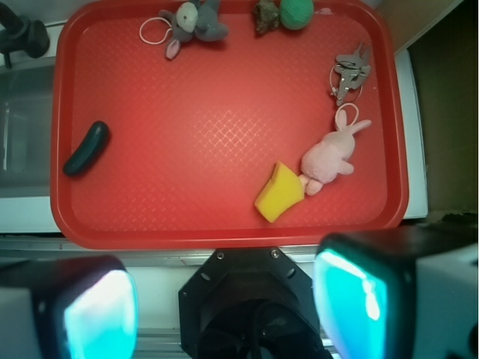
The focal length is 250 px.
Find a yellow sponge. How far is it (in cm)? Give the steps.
Location: (279, 192)
Opposite edges: (259, 211), (296, 174)
Span in pixels = sqrt((296 - 259)^2 + (211 - 174)^2) = 52 px
Real span ≈ 5.3 cm
Depth = focal length * real span / span in pixels = 250 * 5.3 / 52 = 25.5 cm
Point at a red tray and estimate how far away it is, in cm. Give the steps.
Location: (186, 202)
Opposite edges: (53, 124), (402, 124)
Span in pixels = 402 - 53 = 349 px
Real span ≈ 40.5 cm
Depth = focal length * real span / span in pixels = 250 * 40.5 / 349 = 29.0 cm
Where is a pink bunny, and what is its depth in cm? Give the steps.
Location: (331, 155)
Opposite edges: (307, 192), (359, 122)
Span in pixels = sqrt((359 - 307)^2 + (192 - 122)^2) = 87 px
Real span ≈ 9.6 cm
Depth = focal length * real span / span in pixels = 250 * 9.6 / 87 = 27.6 cm
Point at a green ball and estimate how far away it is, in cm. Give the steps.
Location: (296, 13)
Opposite edges: (280, 14), (312, 14)
Span in pixels = 312 - 280 = 32 px
Real span ≈ 3.8 cm
Depth = focal length * real span / span in pixels = 250 * 3.8 / 32 = 29.7 cm
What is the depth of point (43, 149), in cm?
28.6
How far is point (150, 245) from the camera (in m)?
0.27
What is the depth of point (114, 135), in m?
0.29
